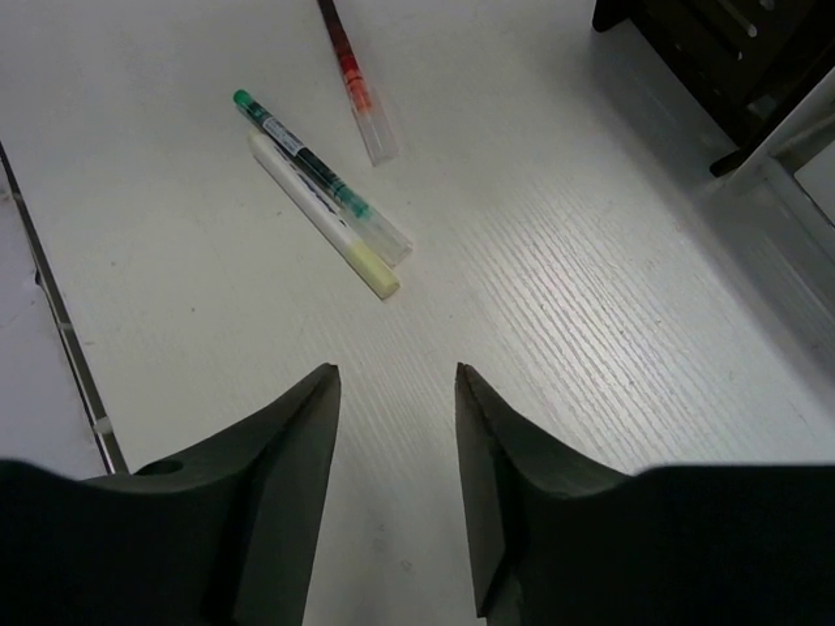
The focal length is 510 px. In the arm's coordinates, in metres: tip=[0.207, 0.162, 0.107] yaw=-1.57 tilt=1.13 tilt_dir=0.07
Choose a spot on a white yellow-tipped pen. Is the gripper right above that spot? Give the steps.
White yellow-tipped pen: at (360, 257)
Where the gripper would land: (437, 404)
Error right in the picture ≈ -0.037 m
Error up in the picture ≈ 0.072 m
Picture right, in the arm's axes = (cos(yaw), sin(yaw)) = (cos(-1.57), sin(-1.57)) = (0.001, -1.000)
Picture up, in the arm's axes = (-sin(yaw), cos(yaw)) = (1.000, 0.001)
Move = error right * picture right + error up * picture up = -0.037 * (0.001, -1.000) + 0.072 * (1.000, 0.001) = (0.072, 0.037) m
Target = tip + move = (0.207, 0.162) + (0.072, 0.037) = (0.279, 0.199) m
Length of the move = sqrt(0.072^2 + 0.037^2) = 0.081 m
Lined up (within 0.02 m)? 0.081 >= 0.02, so no
